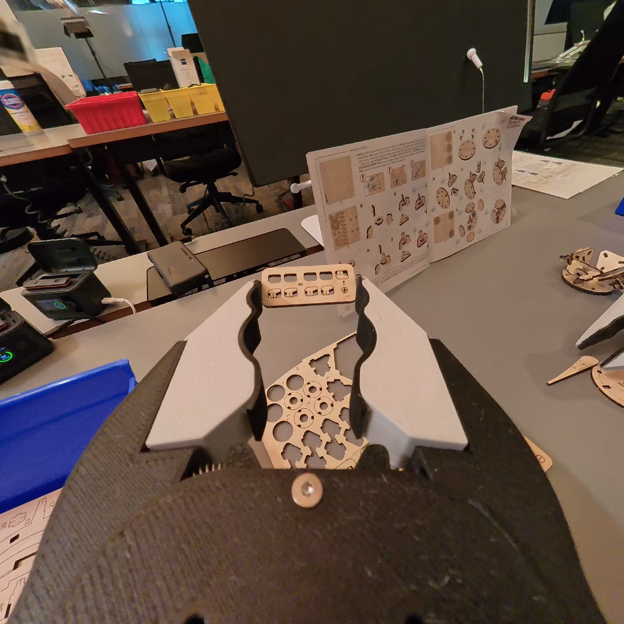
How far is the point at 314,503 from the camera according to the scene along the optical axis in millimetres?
50

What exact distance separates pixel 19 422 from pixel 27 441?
0.02m

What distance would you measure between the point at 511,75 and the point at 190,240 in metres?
0.56

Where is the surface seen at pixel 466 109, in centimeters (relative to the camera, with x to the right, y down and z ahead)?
(21.3, -27.8, 35.9)

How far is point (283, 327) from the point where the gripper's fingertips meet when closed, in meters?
0.17

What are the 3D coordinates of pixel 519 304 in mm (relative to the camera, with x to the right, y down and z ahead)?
(248, -9, 313)

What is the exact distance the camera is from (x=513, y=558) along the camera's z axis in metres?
0.04

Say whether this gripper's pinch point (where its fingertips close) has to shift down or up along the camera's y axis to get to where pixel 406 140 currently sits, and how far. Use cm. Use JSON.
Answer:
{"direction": "up", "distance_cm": 17.4}

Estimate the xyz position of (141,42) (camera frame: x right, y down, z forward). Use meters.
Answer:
(-2.397, -3.798, 3.688)

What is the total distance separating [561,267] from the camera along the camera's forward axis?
0.35 meters

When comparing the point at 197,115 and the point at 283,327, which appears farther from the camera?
the point at 197,115

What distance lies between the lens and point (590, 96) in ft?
5.53

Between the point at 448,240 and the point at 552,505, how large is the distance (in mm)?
390

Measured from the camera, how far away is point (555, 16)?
4301 mm

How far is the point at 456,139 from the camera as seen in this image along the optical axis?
0.34m

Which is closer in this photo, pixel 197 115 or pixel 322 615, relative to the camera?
pixel 322 615

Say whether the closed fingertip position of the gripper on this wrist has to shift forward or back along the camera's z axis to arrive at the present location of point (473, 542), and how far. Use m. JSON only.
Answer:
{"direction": "back", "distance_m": 0.109}

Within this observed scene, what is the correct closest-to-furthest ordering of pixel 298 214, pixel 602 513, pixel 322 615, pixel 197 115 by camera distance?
pixel 322 615
pixel 602 513
pixel 298 214
pixel 197 115

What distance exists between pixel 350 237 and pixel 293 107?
0.14 meters

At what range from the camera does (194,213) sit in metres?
2.01

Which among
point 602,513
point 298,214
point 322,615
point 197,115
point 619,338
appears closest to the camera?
point 322,615

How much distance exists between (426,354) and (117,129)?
5.421 ft

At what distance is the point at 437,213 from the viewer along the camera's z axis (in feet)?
1.18

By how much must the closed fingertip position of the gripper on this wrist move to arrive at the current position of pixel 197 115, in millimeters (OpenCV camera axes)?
(-558, -939, 1120)

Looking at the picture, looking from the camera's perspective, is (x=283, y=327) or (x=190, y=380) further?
(x=283, y=327)

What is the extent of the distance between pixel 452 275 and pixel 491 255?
0.268ft

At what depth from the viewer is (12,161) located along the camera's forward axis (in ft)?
3.46
